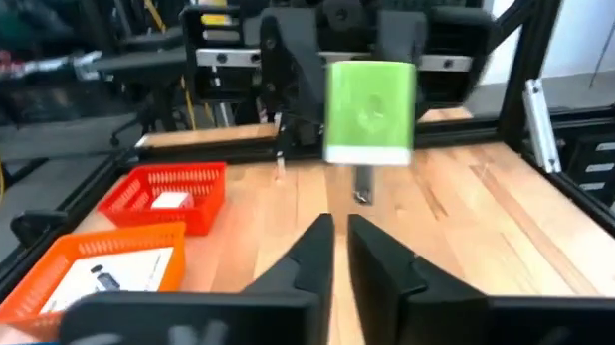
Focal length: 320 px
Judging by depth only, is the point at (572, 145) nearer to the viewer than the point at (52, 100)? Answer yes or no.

Yes.

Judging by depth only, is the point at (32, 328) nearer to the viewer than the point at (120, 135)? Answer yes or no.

Yes.

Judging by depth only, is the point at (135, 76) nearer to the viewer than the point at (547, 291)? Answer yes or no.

No.

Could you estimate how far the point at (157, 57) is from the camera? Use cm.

86.0

